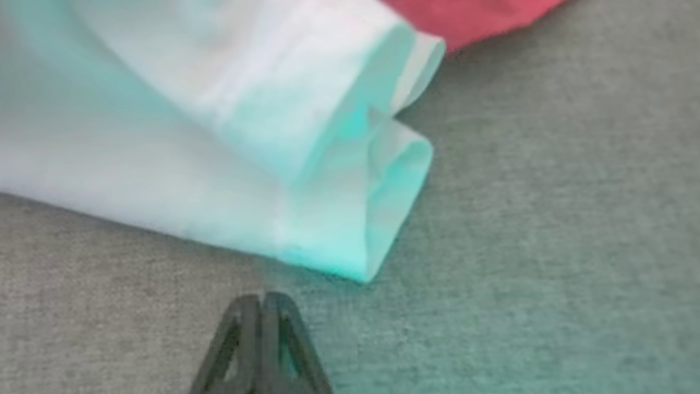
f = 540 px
- the spot at pixel [437, 248] distance from viewpoint: 108mm
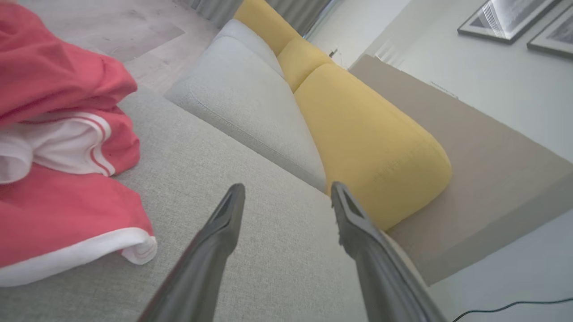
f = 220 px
- the spot at pixel [130, 253] distance from viewpoint: 168mm
